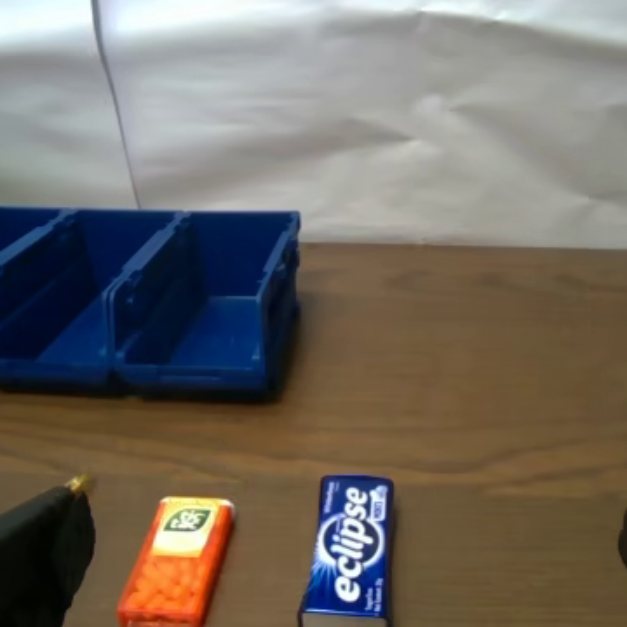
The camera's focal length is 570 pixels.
Input: From the camera's perspective, does the hand sit right or left of the blue tray at <35, 296>?
Output: Right
Input: To get to the blue pack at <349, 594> in this view, which way must the orange box at <169, 586> slide, left or right?
Output: Right
Input: vertically in the picture, does the blue pack go down or up to reach the blue tray at <35, 296>?
Output: Up
